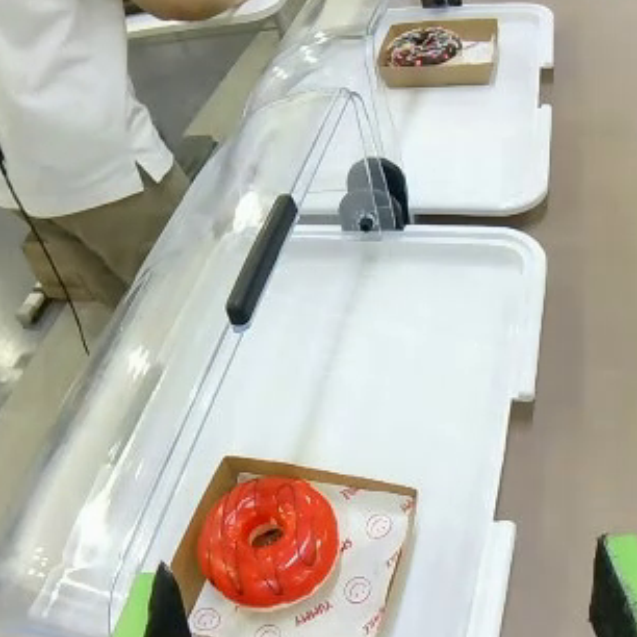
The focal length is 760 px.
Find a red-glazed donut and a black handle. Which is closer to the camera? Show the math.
Red-glazed donut: at (269, 544), depth ≈ 47.2 cm
Black handle: at (265, 252), depth ≈ 40.2 cm
Comparison: 40.2 < 47.2
Answer: black handle
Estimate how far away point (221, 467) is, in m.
0.518
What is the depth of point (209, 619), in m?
0.469
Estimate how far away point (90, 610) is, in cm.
31.9
